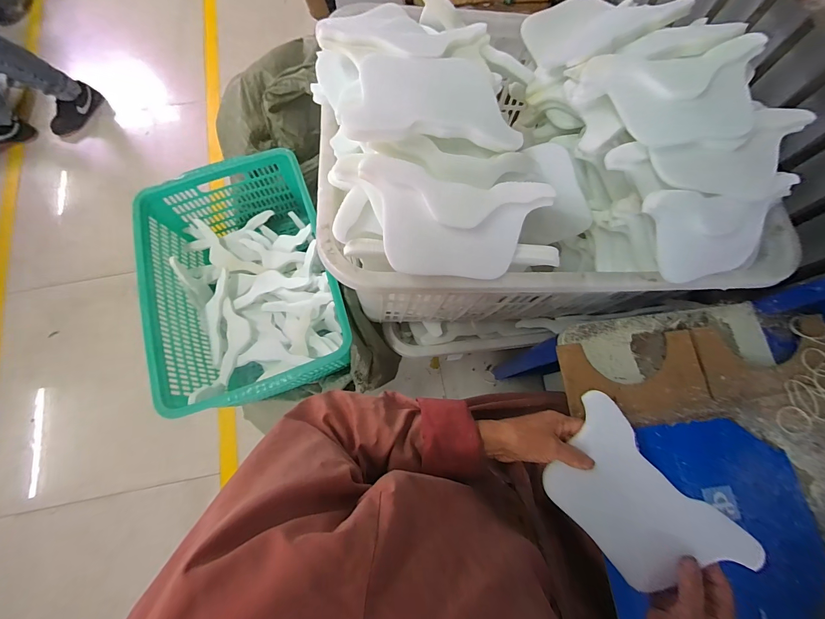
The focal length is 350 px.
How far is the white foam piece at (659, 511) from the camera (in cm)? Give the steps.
Opposite edges: (581, 397), (759, 570)
Real size ≈ 30.2 cm
Size in the image = √((759 - 581)² + (570 - 397)²) = 248 px
Depth = focal length × real size / size in the image = 350 × 30.2 / 248 = 42.6 cm
